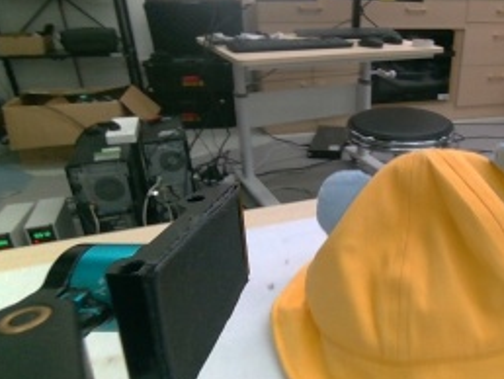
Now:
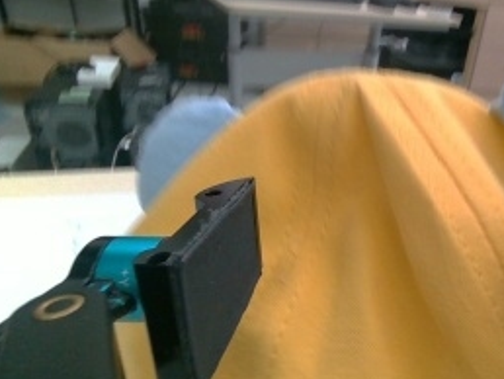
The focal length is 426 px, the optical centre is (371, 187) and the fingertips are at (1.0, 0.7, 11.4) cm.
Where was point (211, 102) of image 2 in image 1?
[352, 171]
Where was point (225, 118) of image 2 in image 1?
[364, 179]
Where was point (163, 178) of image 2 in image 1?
[338, 212]
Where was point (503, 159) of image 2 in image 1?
[498, 184]
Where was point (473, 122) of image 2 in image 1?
[482, 168]
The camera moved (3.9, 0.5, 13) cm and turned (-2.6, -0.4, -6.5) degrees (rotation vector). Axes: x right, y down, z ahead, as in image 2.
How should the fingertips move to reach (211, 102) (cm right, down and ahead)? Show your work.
Same point in image 1: (352, 171)
Lens distortion: small
Corrected for the turn = (352, 171) rotated by (2.6, 0.4, 6.5) degrees = (358, 150)
Disparity in x = 358 - 211 = 147 px
Pixels from centre = 358 - 371 = -13 px
Depth = (focal length * move right - pixels from centre * move ahead) / disparity = (426 * 3.9 - (-13) * 13) / 147 = (1661.4 - (-169)) / 147 = 1830.4 / 147 = 12.5 cm
Right of the camera = (x - centre x) * depth / focal length = (211 - 371) * 12.5 / 426 = -4.7 cm
Down from the camera = (y - centre y) * depth / focal length = (102 - 187) * 12.5 / 426 = -2.5 cm
Offset = (right, down, depth) - fingertips = (-4.7, -2.5, 12.5) - (1.0, 0.7, 11.4) = (-5.7, -3.2, 1.1) cm
Between the fingers? no
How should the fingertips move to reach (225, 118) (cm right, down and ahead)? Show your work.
Same point in image 1: (364, 179)
Lens distortion: small
Corrected for the turn = (364, 179) rotated by (2.6, 0.4, 6.5) degrees = (369, 159)
Disparity in x = 369 - 225 = 144 px
Pixels from centre = 369 - 371 = -2 px
Depth = (focal length * move right - pixels from centre * move ahead) / disparity = (426 * 3.9 - (-2) * 13) / 144 = (1661.4 - (-26)) / 144 = 1687.4 / 144 = 11.7 cm
Right of the camera = (x - centre x) * depth / focal length = (225 - 371) * 11.7 / 426 = -4.0 cm
Down from the camera = (y - centre y) * depth / focal length = (118 - 187) * 11.7 / 426 = -1.9 cm
Offset = (right, down, depth) - fingertips = (-4.0, -1.9, 11.7) - (1.0, 0.7, 11.4) = (-5.0, -2.6, 0.3) cm
Between the fingers? no
